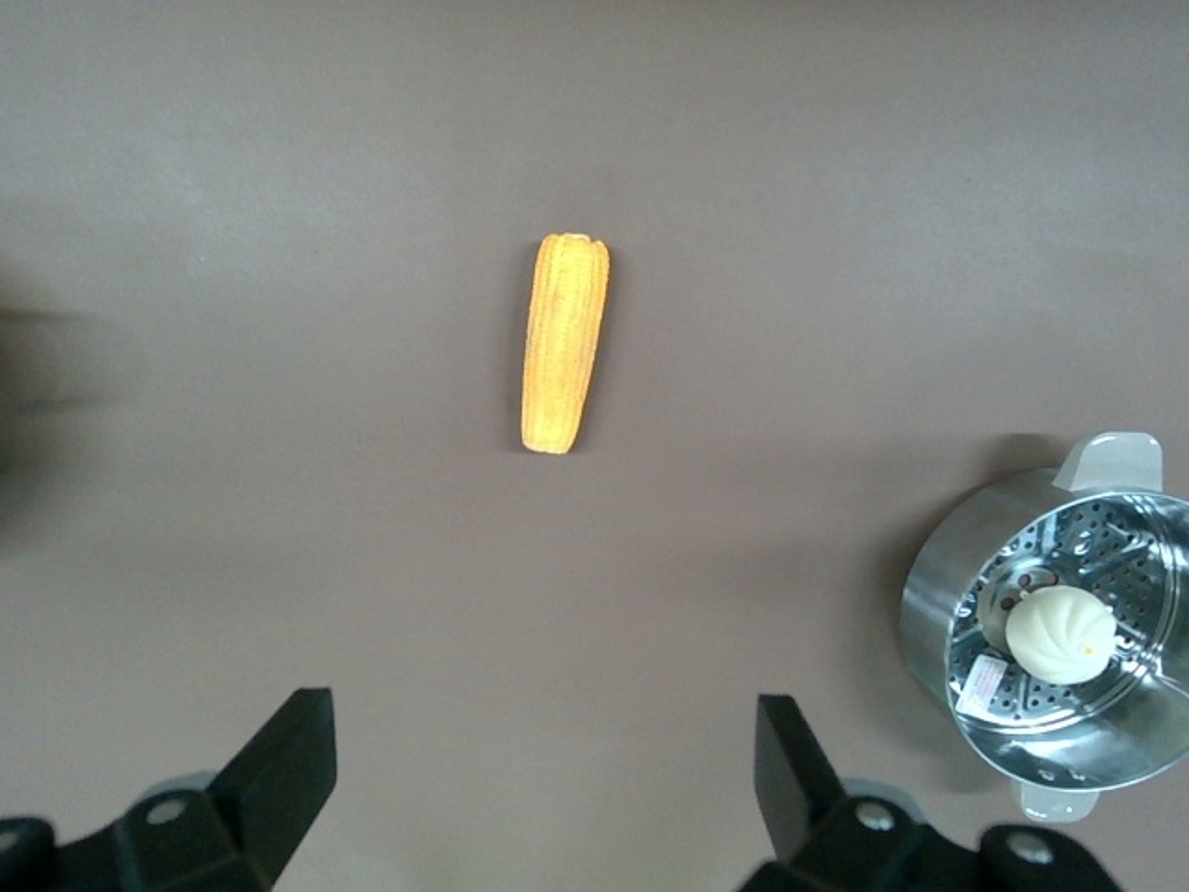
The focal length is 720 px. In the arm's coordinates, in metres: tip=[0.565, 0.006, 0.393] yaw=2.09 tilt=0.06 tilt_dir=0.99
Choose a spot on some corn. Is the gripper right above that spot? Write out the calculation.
Corn: pixel (571, 261)
Where the gripper would land: (564, 445)
Gap right in the image ≈ 0.008 m
Gap up in the image ≈ 0.128 m
Image right, in the arm's axes = (cos(yaw), sin(yaw)) = (cos(2.09), sin(2.09)) = (-0.496, 0.868)
Image up, in the arm's axes = (-sin(yaw), cos(yaw)) = (-0.868, -0.496)
Move = gap right × image right + gap up × image up = 0.008 × (-0.496, 0.868) + 0.128 × (-0.868, -0.496) = (-0.115, -0.057) m
Goal = tip + move = (0.565, 0.006) + (-0.115, -0.057) = (0.450, -0.051) m
Length of the move = √((-0.115)² + (-0.057)²) = 0.128 m
Lined up (within 0.02 m)? 0.128 ≥ 0.02, so no
